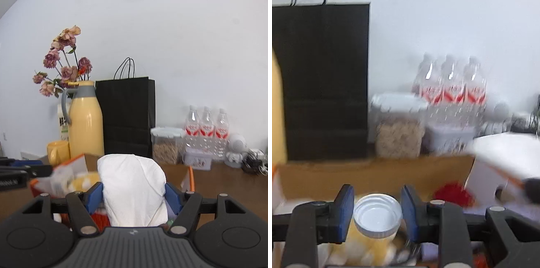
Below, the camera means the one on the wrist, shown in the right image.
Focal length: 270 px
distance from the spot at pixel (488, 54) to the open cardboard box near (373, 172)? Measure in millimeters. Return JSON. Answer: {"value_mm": 512}
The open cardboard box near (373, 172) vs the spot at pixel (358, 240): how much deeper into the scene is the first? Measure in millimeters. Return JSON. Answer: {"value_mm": 179}
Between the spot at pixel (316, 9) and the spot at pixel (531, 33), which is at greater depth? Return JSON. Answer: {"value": "spot at pixel (531, 33)"}
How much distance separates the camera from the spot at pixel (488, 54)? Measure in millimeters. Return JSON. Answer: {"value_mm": 728}
